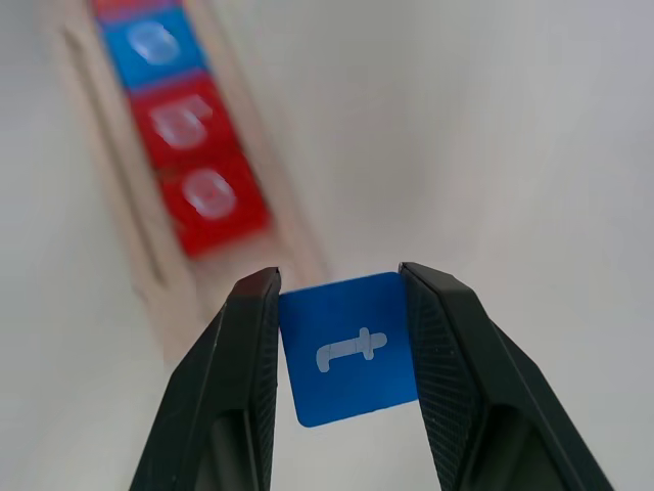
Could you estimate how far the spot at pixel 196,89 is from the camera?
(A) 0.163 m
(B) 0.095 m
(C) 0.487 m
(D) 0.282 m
(A) 0.163 m

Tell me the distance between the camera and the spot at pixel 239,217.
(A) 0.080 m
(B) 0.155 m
(B) 0.155 m

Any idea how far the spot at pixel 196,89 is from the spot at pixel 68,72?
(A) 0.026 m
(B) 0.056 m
(B) 0.056 m

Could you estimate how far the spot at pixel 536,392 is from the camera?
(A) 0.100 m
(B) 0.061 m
(B) 0.061 m

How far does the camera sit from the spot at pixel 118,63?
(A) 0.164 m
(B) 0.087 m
(A) 0.164 m

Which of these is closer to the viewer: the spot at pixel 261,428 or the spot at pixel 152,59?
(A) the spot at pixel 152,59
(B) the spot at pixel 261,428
(B) the spot at pixel 261,428

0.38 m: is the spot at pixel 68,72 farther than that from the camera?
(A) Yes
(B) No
(B) No

